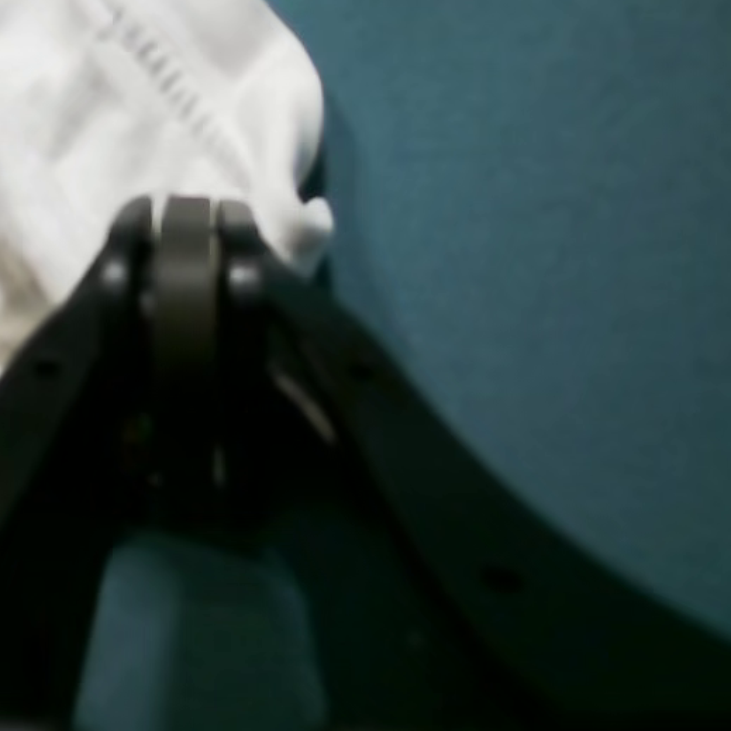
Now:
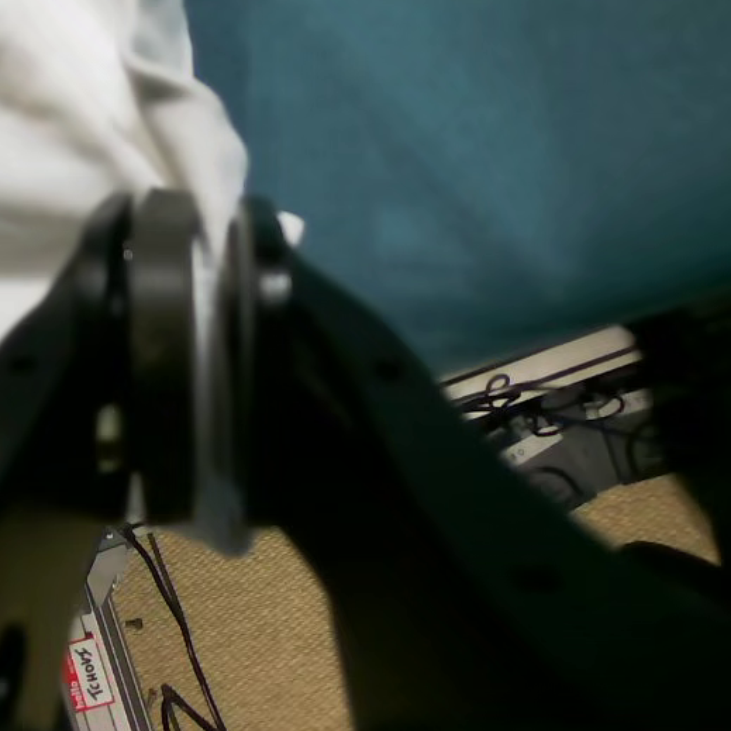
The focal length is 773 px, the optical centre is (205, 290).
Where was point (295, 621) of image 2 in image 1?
out of view
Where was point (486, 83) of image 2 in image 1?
[623, 466]
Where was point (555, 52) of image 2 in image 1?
[704, 416]
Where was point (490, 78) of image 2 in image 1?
[626, 458]
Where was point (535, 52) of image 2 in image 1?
[677, 419]
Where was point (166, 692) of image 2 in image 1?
out of view
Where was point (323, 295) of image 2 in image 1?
on the gripper
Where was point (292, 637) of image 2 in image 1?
out of view
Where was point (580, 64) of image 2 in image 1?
out of view
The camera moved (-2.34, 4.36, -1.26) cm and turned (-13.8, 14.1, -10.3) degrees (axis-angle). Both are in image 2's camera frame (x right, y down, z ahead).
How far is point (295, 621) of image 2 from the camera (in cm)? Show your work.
In image 1: out of view, so can't triangulate
Depth by eye ~ 87.6 cm
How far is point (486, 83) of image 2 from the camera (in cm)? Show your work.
In image 1: (623, 466)
Lens distortion: small
Without the rotation = (623, 466) rotated by (13.8, -14.1, 10.3) degrees = (376, 317)
Disparity in y = 317 - 83 = 234 px
Pixels from centre = 317 - 290 = 27 px
Depth = (focal length * move down - pixels from centre * move ahead) / disparity = (773 * 4.36 - 27 * (-1.26)) / 234 = (3370.28 - (-34.02)) / 234 = 3404.3 / 234 = 14.5 cm
